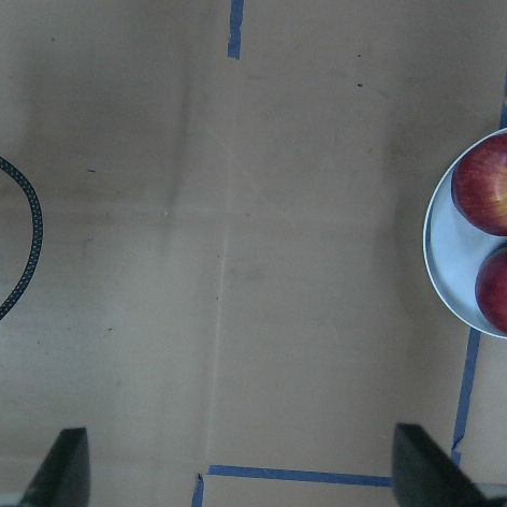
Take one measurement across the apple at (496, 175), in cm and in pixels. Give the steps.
Real size ≈ 7.4 cm
Endpoints: (496, 135), (496, 234)
Size in the image = 234 - 135 = 99 px
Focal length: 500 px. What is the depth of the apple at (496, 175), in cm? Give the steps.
Distance = focal length * real size / size in the image = 500 * 7.4 / 99 = 37.4 cm
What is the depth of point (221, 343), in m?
0.450
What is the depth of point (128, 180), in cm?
43.1
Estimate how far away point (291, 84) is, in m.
0.419
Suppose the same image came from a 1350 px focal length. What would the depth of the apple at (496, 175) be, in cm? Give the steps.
Distance = focal length * real size / size in the image = 1350 * 7.4 / 99 = 100.9 cm
